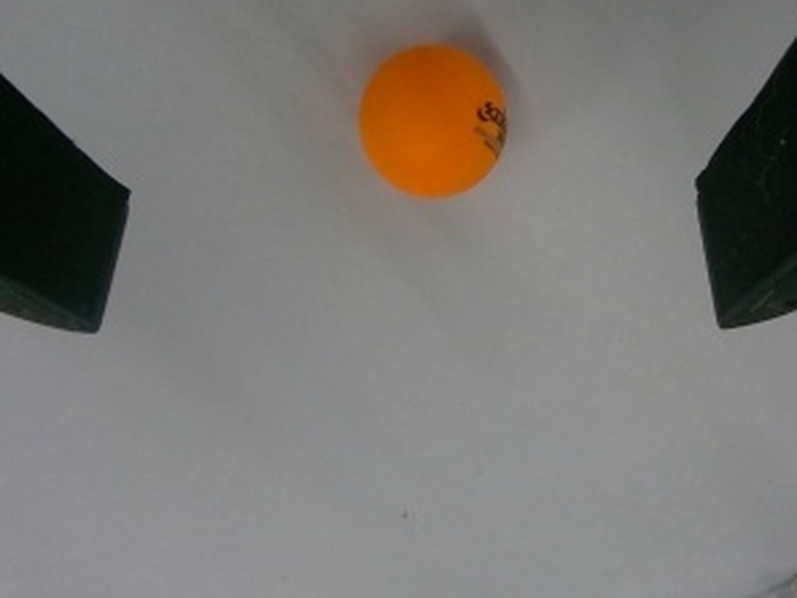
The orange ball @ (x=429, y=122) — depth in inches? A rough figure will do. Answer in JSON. {"estimate_in": 6}
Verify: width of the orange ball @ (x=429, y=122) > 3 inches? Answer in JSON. {"estimate": false}
